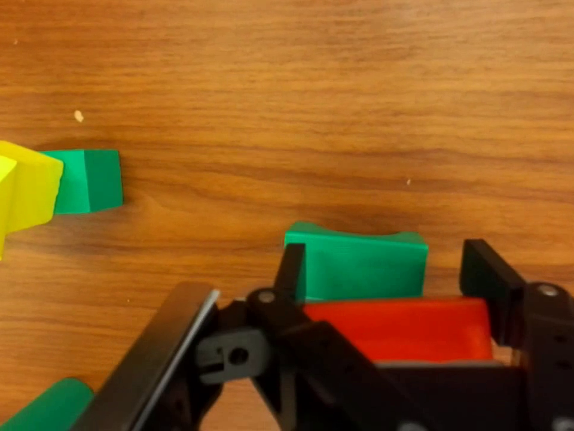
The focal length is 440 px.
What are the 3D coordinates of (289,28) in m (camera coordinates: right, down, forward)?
(0.001, -0.089, 0.209)

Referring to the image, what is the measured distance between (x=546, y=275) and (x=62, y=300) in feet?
0.839

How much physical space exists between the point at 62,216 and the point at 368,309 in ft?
0.600

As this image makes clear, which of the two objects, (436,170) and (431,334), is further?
(436,170)

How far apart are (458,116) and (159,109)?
14.7 cm

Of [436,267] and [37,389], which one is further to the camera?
[37,389]

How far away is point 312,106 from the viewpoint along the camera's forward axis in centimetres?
21.2

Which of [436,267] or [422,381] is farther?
[436,267]

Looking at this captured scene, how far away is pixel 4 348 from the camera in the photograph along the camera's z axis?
0.872 ft

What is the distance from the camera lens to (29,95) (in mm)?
238

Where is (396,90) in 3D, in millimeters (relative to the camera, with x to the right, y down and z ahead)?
(52, -59, 204)

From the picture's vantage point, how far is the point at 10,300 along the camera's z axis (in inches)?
10.23

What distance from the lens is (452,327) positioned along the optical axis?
0.447 feet

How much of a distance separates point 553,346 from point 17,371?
0.935 ft

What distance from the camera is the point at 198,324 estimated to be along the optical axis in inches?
4.31

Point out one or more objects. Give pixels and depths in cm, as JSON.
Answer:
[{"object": "orange block", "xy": [409, 329], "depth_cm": 13.7}]

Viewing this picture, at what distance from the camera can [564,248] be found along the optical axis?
0.200 metres

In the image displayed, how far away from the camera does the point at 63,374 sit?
262mm
